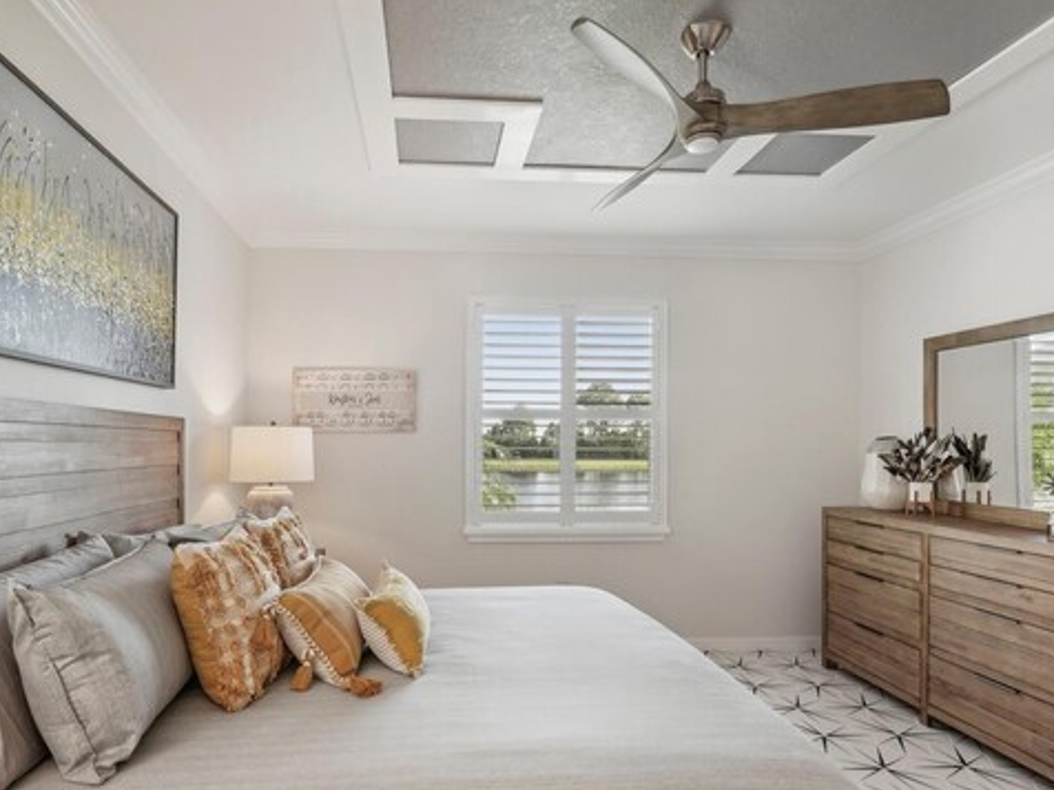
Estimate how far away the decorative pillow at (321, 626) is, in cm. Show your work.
Endpoints: (327, 557), (327, 684)
Physical size ≈ 34.6 cm
Size in the image = 684 − 557 = 127 px
Focal length ≈ 620 px
Distance from the camera = focal length × physical size / size in the image = 620 × 34.6 / 127 = 168.9 cm
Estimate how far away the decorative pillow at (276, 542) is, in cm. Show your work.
Endpoints: (253, 516), (297, 584)
Physical size ≈ 27.6 cm
Size in the image = √((297 − 253)² + (584 − 516)²) = 81 px
Distance from the camera = focal length × physical size / size in the image = 620 × 27.6 / 81 = 211.3 cm
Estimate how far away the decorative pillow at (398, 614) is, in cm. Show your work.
Endpoints: (394, 567), (394, 672)
Physical size ≈ 30.0 cm
Size in the image = 672 − 567 = 105 px
Distance from the camera = focal length × physical size / size in the image = 620 × 30.0 / 105 = 177.1 cm
